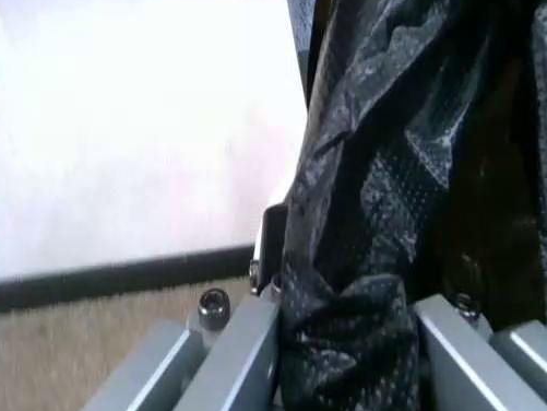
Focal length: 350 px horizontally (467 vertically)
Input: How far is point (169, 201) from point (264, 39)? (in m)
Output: About 0.217 metres, straight-line.
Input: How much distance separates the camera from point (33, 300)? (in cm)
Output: The depth is 53.4 centimetres.
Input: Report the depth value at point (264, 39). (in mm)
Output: Roughly 411 millimetres from the viewpoint.
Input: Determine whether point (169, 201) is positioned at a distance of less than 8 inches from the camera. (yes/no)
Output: no
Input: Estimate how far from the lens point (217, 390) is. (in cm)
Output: About 6.7 centimetres.
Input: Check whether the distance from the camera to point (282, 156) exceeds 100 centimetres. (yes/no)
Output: no
